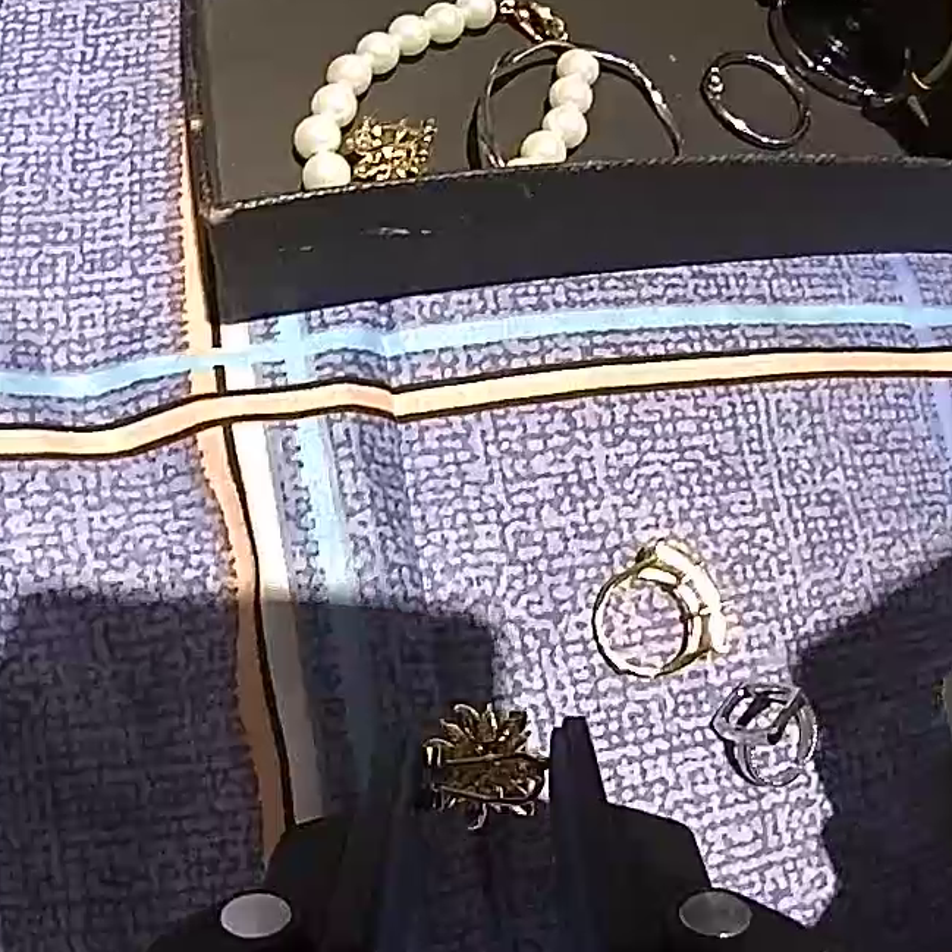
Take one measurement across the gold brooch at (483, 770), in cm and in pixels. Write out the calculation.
True size ≈ 2.2 cm
Edges: (483, 706), (483, 828)
Size in the image = 828 - 706 = 122 px
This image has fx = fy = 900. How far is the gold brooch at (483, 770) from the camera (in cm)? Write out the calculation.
Distance = focal length * true size / size in the image = 900 * 2.2 / 122 = 16.2 cm
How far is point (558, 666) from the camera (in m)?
0.165
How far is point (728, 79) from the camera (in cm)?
20.9
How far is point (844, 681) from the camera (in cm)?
17.4
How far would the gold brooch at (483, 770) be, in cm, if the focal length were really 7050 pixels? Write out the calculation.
Distance = focal length * true size / size in the image = 7050 * 2.2 / 122 = 127.1 cm
